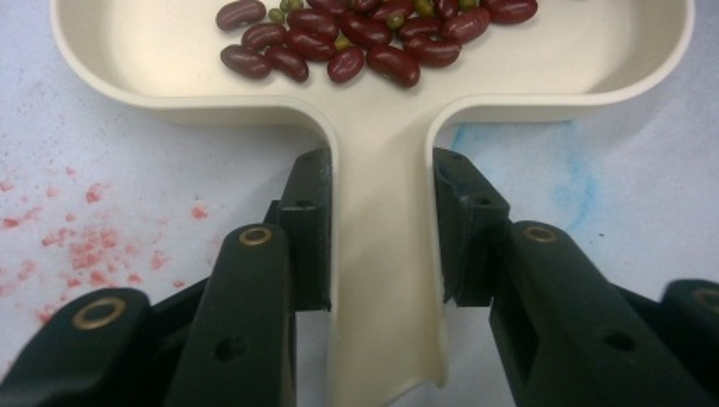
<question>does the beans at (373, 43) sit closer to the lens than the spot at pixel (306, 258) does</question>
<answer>no</answer>
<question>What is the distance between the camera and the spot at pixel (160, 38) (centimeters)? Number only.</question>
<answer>10.6</answer>
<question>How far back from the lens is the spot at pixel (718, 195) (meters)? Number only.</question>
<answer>0.111</answer>
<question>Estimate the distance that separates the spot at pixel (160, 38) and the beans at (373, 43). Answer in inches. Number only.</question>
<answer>2.5</answer>
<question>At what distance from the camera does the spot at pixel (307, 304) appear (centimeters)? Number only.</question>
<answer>7.6</answer>
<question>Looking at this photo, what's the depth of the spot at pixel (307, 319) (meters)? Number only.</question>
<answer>0.097</answer>
